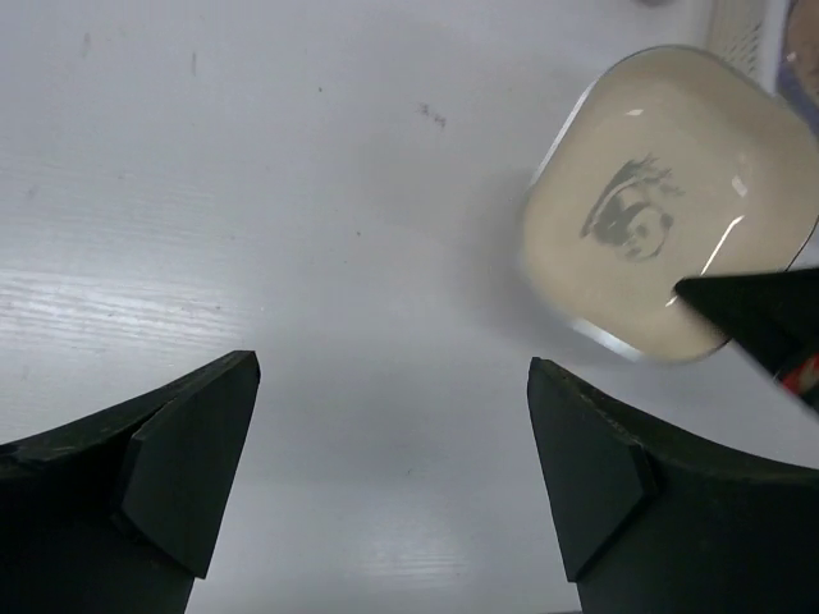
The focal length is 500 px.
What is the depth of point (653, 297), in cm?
30.0
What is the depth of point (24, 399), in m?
0.30
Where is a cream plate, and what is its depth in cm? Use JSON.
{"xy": [678, 173], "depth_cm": 28.8}
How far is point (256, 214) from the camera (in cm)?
34.9
